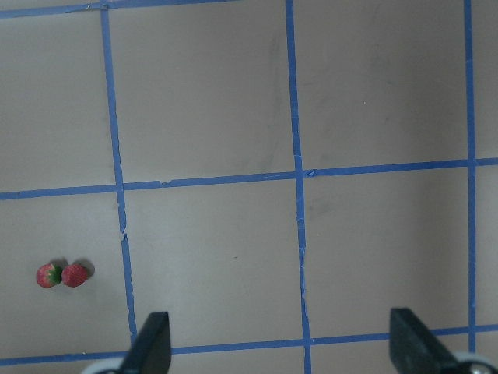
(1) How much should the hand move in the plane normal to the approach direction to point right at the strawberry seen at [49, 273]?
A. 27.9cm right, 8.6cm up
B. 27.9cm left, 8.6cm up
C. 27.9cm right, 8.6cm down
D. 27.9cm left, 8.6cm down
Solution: D
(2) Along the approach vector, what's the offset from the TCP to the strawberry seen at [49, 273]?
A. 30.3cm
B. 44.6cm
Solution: A
